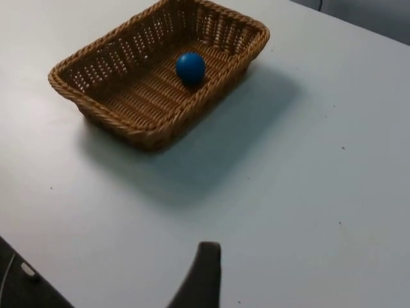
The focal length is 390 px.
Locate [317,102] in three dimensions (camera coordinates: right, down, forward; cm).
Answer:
(17.1, -9.5, 59.4)

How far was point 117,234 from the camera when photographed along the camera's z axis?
43.9 centimetres

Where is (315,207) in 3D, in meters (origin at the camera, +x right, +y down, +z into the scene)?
(0.134, 0.051, 0.469)

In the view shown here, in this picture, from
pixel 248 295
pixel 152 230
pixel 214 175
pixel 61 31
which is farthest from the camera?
pixel 61 31

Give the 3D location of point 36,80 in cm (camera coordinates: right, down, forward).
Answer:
(-26.0, -13.1, 61.1)

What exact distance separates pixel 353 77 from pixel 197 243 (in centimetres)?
39.2

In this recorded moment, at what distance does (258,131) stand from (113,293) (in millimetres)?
289

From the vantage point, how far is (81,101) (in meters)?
0.486

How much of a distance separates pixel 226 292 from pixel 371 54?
498 mm

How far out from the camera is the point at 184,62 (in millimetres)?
572

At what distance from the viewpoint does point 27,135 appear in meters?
0.535

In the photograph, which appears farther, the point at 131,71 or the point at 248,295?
the point at 131,71

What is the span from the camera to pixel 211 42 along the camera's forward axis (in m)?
0.662

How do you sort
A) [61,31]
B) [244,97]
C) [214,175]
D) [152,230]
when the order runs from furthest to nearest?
1. [61,31]
2. [244,97]
3. [214,175]
4. [152,230]

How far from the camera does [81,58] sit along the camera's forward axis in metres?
0.549

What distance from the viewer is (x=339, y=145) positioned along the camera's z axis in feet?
1.762

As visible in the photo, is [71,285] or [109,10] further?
[109,10]

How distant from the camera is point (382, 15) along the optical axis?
2.456ft

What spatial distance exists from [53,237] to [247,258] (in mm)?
215

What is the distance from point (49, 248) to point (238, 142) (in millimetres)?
270

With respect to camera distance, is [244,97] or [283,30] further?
[283,30]

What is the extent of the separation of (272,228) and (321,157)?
0.134 metres

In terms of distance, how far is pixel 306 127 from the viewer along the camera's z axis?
559mm
